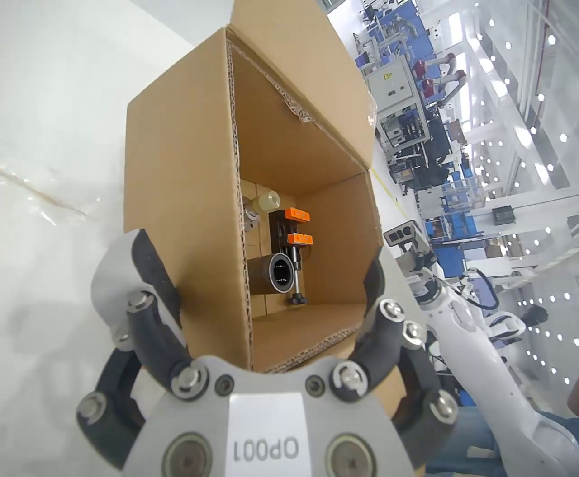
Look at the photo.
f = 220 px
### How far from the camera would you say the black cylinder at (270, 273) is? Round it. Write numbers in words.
Twenty-seven centimetres.

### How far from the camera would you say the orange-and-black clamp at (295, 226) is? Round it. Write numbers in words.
Forty centimetres.

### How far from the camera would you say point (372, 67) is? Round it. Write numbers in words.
Four hundred fifty centimetres.

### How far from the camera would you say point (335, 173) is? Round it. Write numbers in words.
Thirty-eight centimetres.

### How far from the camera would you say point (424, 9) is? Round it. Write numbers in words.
Four hundred fourteen centimetres.

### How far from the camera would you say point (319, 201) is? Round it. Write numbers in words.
Forty-three centimetres.

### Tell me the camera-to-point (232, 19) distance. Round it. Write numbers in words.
Fifteen centimetres.

